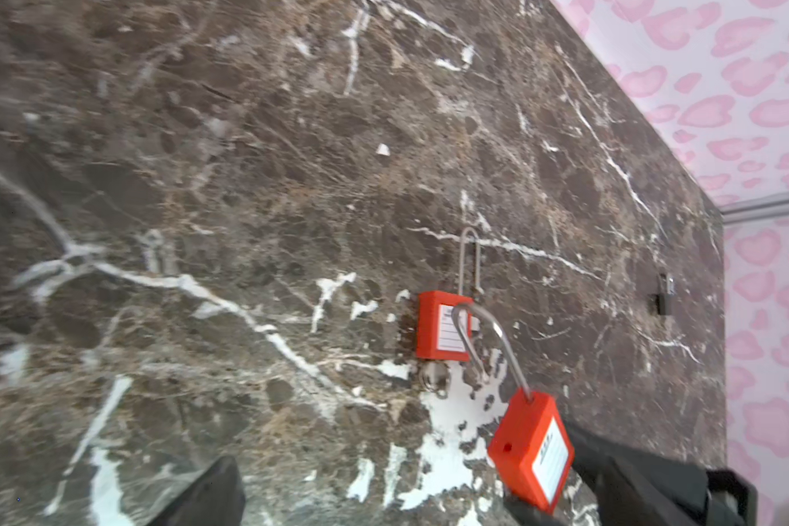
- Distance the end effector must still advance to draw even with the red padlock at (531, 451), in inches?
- 2.4 inches in the pointing direction.
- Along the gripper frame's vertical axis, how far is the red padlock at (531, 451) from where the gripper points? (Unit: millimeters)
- Shift 67 millimeters down.
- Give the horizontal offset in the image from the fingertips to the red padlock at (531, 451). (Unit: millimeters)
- Should be 55 millimeters right.
